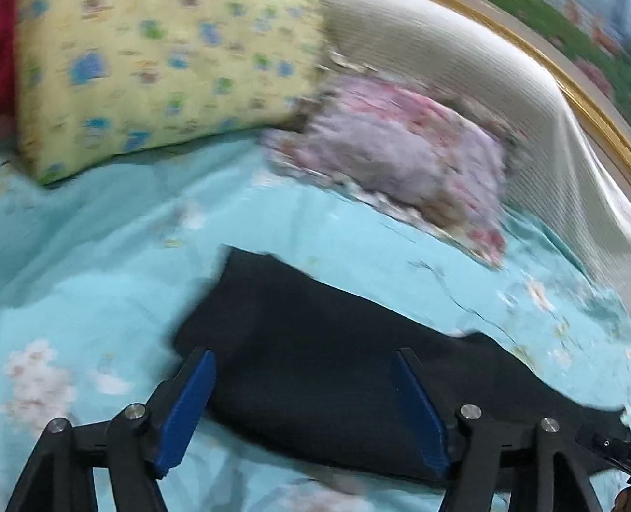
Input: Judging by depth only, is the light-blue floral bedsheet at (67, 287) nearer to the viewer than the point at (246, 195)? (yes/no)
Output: yes
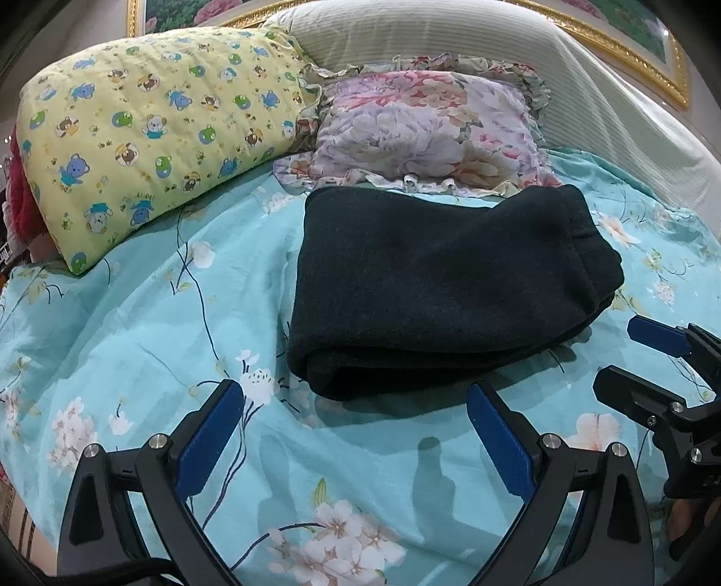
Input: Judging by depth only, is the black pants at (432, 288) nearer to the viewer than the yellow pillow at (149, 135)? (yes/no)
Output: yes
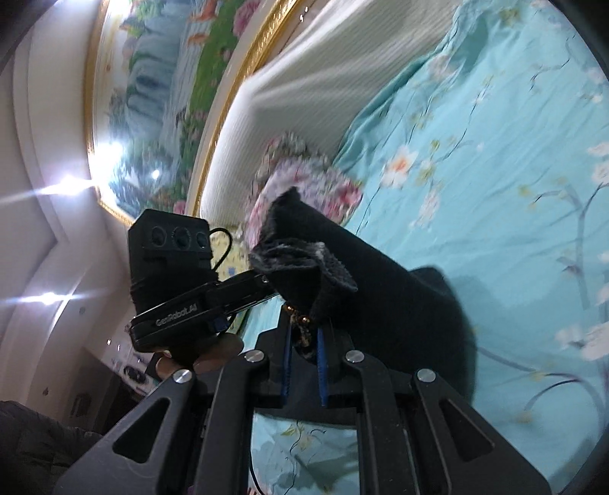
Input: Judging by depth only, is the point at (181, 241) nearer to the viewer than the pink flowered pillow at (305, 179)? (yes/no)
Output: yes
